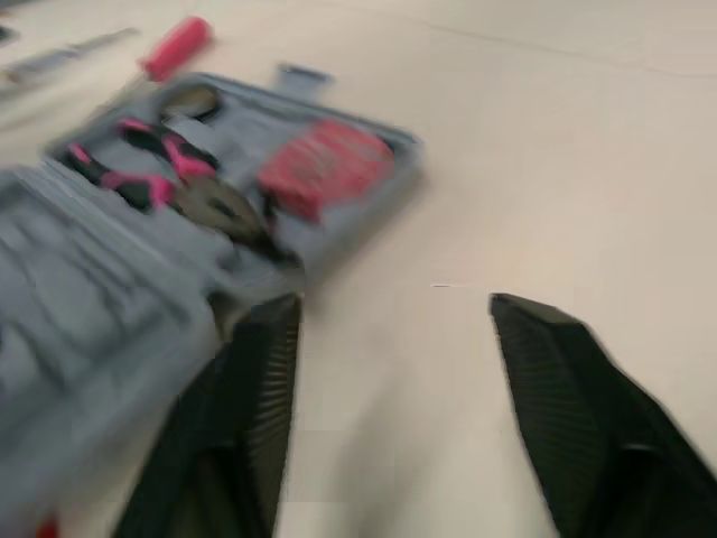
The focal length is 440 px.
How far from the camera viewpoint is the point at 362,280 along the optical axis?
0.162 metres

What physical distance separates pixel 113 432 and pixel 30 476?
0.021 meters

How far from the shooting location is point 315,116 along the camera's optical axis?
23.1 centimetres

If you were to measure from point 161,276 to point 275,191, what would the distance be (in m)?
0.058

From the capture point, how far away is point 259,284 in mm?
157

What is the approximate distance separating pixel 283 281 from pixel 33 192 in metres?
0.171

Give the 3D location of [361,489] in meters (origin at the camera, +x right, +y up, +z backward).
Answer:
(0.001, -0.058, -0.114)

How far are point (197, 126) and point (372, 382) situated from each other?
19.2cm

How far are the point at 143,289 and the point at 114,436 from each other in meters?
0.057

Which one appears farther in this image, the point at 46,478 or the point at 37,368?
the point at 37,368

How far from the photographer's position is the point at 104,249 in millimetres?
185

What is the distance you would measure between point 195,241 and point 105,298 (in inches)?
1.56

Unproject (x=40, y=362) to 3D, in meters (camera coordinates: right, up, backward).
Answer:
(-0.112, -0.033, -0.152)

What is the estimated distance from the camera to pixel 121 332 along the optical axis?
15.4 centimetres

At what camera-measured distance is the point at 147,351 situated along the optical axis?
0.478ft

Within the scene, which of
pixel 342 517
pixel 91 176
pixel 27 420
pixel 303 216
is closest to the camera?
pixel 342 517

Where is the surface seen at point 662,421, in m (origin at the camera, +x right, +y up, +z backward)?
(0.044, -0.022, -0.062)

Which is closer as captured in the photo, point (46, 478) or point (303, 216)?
point (46, 478)

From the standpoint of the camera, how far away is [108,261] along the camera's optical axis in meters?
0.179

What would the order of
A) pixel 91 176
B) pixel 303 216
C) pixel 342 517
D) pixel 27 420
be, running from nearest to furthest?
pixel 342 517
pixel 27 420
pixel 303 216
pixel 91 176

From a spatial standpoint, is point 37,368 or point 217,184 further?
point 217,184

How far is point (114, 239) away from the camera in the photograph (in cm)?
18.7

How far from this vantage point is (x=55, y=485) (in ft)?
0.387
